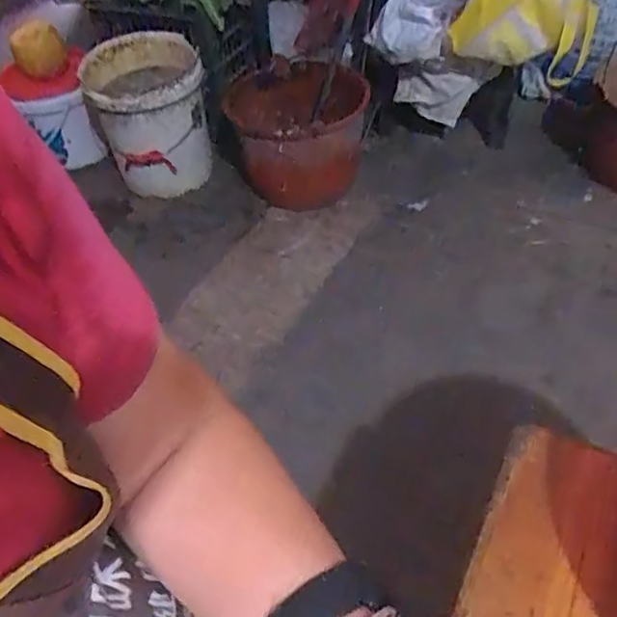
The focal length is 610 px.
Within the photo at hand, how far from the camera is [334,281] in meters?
1.343

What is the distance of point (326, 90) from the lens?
4.912 feet

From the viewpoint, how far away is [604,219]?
1.357 metres

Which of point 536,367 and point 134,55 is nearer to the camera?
point 536,367

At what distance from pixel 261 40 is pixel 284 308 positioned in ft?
2.155

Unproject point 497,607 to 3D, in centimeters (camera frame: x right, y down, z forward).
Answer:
(12.8, 20.2, 40.9)

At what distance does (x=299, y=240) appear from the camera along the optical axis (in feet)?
4.665

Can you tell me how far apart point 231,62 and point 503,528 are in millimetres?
1302

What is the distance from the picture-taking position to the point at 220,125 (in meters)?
1.507

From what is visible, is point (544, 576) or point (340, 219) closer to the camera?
point (544, 576)

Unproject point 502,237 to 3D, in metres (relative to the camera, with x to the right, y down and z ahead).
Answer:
(0.436, -0.159, 1.359)

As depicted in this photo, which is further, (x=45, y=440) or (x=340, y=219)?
(x=340, y=219)

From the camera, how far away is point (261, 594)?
298 mm

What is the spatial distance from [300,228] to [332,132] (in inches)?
9.73

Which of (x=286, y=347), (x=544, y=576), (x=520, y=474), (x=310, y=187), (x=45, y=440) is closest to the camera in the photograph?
(x=45, y=440)

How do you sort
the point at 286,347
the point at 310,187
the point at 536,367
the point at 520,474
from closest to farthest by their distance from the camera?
the point at 520,474 < the point at 536,367 < the point at 286,347 < the point at 310,187

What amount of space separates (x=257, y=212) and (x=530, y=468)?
1139 millimetres

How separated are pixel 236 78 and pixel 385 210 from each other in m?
0.482

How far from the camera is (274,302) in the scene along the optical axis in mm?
1280

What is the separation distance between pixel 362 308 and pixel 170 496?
0.960m

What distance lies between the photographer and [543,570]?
0.417m

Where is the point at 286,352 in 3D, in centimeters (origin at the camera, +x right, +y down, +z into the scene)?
(-4.4, 9.0, 124.0)

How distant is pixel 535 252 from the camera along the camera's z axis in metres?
1.326
